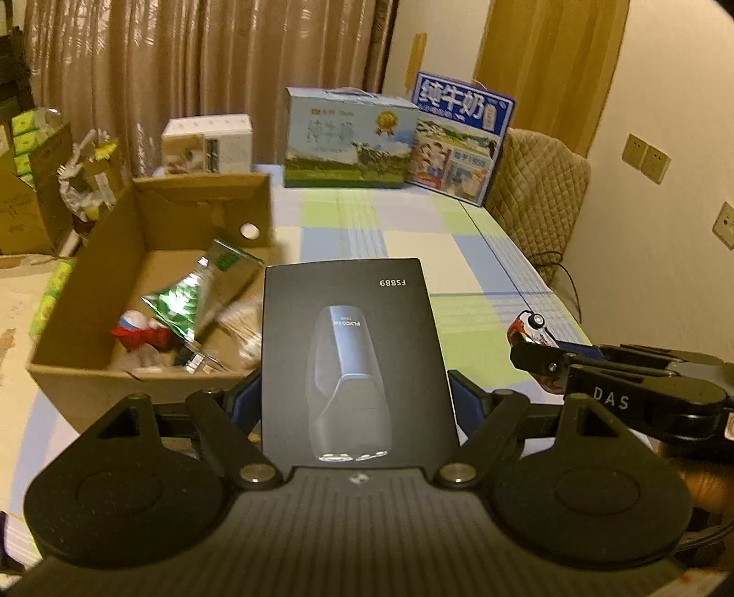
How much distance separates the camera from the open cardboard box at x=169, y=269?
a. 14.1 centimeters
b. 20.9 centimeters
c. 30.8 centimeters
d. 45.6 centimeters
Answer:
d
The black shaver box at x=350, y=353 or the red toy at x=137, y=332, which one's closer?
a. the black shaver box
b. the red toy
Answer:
a
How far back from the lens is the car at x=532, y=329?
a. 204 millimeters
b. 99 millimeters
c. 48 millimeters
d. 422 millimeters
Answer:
a
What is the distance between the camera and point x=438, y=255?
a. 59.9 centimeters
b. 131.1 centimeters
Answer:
a
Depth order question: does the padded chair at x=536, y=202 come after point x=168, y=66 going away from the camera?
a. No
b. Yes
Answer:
a
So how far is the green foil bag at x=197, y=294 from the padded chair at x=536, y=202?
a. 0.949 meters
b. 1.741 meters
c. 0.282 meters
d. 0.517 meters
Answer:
a
